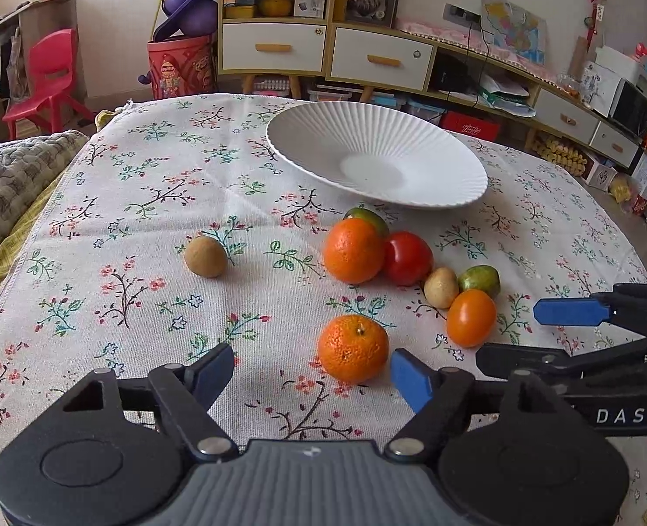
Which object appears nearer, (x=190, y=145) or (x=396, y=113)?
(x=190, y=145)

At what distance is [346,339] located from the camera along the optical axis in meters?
0.154

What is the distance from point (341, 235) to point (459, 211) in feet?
0.503

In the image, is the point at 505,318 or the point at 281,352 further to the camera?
the point at 505,318

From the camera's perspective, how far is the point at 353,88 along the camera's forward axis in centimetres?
113.8

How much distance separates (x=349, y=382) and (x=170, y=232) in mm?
168

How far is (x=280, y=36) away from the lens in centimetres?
92.8

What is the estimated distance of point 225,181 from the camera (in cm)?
27.8

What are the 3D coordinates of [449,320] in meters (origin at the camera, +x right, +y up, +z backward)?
(0.078, -0.035, -0.188)

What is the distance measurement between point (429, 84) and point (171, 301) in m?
1.279

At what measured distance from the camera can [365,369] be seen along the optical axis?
0.498 feet

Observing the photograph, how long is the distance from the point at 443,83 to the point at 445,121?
18.5 cm

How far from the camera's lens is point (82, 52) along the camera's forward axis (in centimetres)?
99.0

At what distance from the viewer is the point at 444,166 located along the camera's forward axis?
1.016ft

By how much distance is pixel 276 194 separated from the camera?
269mm

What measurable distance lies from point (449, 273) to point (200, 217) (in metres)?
0.186

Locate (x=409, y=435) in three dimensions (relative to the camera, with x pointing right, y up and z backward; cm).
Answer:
(1.9, -3.8, -6.3)

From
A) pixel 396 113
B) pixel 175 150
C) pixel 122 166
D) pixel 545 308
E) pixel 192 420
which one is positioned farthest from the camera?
pixel 396 113

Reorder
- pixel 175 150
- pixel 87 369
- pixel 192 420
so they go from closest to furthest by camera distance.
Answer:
1. pixel 192 420
2. pixel 87 369
3. pixel 175 150

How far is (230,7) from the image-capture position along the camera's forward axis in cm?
84.1

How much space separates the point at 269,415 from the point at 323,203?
0.176 metres

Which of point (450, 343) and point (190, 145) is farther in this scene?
point (190, 145)

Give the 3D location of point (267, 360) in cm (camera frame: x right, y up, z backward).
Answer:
(-3.0, -5.2, -16.9)
